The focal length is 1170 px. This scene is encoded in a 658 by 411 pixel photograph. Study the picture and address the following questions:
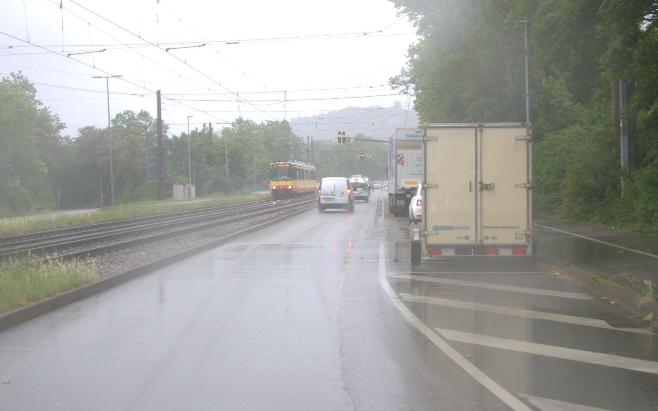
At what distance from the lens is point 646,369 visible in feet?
31.5

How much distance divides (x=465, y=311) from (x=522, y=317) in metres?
0.99

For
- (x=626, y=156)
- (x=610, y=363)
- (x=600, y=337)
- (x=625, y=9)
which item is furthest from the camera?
(x=626, y=156)

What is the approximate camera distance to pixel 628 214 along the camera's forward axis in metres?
31.5

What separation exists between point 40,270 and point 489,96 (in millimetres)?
49159

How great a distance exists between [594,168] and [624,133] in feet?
4.93

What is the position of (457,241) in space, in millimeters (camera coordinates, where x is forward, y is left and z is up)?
(20559, -2281, -692)

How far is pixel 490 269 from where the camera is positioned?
20.2 metres

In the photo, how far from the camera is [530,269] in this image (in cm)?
1985

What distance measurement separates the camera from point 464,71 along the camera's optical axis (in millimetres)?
63435

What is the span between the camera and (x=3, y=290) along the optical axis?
1334cm

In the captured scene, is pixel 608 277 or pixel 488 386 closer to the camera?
pixel 608 277

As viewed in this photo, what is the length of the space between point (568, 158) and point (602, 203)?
6.77 metres

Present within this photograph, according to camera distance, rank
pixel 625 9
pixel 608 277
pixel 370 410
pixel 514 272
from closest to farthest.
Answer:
1. pixel 370 410
2. pixel 608 277
3. pixel 514 272
4. pixel 625 9

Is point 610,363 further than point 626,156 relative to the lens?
No

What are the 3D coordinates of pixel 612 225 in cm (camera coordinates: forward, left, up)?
(3143, -764, -65)

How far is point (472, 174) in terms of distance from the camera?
20.4 metres

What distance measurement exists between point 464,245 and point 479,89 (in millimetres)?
43433

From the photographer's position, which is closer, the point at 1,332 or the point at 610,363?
the point at 610,363

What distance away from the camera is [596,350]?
10546mm

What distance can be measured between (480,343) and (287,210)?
27.3 metres

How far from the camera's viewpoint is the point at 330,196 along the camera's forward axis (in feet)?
193

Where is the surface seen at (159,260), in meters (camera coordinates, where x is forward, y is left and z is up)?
(20.47, 2.93, -1.03)
